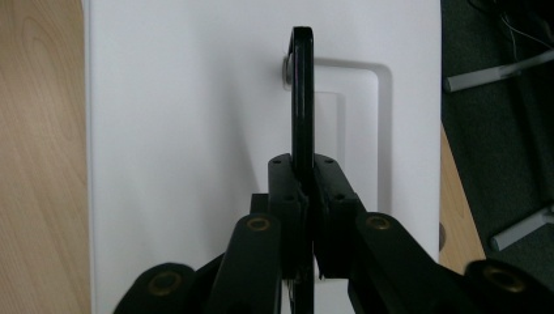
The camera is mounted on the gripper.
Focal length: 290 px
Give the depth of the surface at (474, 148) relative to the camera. 130.5 cm
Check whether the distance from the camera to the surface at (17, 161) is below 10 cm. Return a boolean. False
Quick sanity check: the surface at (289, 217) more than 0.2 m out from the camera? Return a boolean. False
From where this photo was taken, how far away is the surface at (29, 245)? 26.7 cm
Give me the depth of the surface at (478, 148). 131.3 cm
